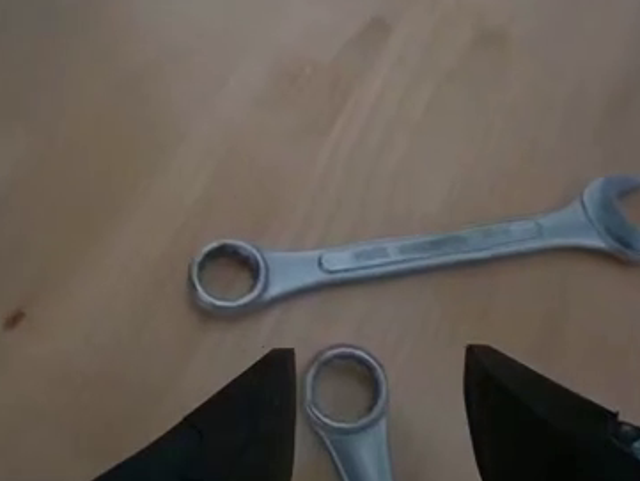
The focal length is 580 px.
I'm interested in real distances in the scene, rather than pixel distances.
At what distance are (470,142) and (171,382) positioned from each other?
118mm

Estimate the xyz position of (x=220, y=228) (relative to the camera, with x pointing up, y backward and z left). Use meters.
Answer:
(0.004, -0.174, 0.030)

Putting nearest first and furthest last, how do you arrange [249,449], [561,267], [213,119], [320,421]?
[249,449]
[320,421]
[561,267]
[213,119]

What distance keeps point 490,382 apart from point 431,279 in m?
0.075

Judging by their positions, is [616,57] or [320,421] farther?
[616,57]

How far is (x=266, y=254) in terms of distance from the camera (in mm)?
164

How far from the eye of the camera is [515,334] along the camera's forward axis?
0.154 metres

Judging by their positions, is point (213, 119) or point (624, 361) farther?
point (213, 119)

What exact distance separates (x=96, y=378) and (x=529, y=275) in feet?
0.405

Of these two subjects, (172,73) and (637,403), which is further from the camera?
(172,73)

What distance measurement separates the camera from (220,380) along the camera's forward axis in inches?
5.93

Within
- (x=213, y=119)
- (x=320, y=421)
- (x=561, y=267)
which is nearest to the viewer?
(x=320, y=421)

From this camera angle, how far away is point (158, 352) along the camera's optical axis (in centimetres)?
15.5

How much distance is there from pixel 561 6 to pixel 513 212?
0.311 ft

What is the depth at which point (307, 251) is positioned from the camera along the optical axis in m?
0.168

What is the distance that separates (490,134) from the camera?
188mm

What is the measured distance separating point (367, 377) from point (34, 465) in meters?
0.088

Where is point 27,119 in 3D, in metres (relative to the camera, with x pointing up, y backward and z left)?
(0.041, -0.198, 0.100)

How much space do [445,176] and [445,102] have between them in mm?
31

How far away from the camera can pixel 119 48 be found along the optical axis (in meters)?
0.213

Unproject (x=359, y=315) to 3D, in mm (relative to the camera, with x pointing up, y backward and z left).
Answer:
(-21, -159, -11)

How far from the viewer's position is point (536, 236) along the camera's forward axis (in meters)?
0.166

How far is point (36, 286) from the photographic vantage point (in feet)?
0.547
